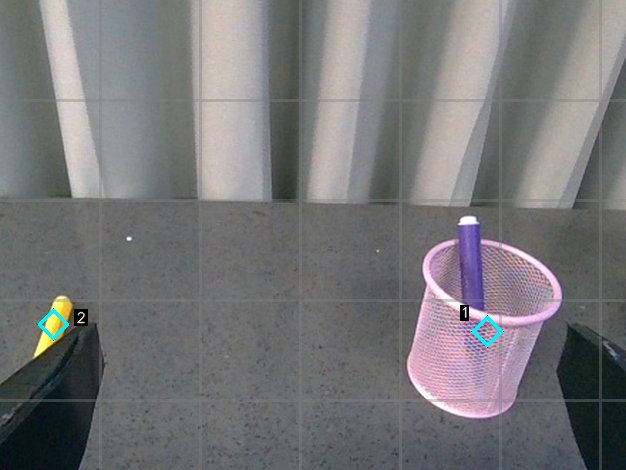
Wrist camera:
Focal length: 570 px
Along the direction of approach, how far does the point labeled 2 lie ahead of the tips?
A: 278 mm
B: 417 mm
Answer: A
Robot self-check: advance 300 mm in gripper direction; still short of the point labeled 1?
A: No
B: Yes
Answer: A
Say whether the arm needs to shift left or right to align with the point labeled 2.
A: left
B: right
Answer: A
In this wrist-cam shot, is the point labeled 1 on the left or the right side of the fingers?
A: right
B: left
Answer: A
